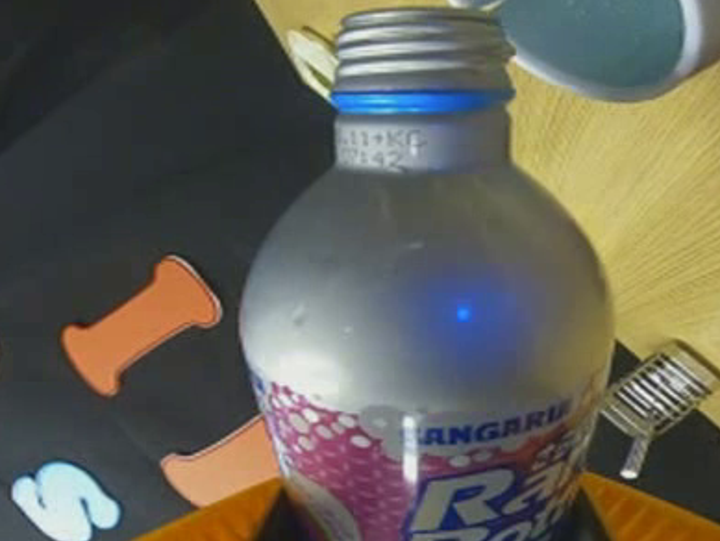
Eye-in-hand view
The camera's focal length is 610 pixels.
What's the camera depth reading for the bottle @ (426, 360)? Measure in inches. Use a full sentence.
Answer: In this image, the depth of the bottle @ (426, 360) is roughly 3.3 inches.
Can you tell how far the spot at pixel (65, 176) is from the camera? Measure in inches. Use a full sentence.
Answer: The distance between the lens and the spot at pixel (65, 176) is 32.7 inches.
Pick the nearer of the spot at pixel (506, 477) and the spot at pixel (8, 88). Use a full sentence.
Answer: Between the spot at pixel (506, 477) and the spot at pixel (8, 88), the one that comes first in depth is the spot at pixel (506, 477).
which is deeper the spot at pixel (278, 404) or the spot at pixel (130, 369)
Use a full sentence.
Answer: When the spot at pixel (278, 404) and the spot at pixel (130, 369) are compared by camera distance, the farther is the spot at pixel (130, 369).
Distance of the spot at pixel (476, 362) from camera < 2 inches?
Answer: no
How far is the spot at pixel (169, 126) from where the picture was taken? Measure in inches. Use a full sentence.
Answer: The estimated depth of the spot at pixel (169, 126) from the camera is 32.7 inches.
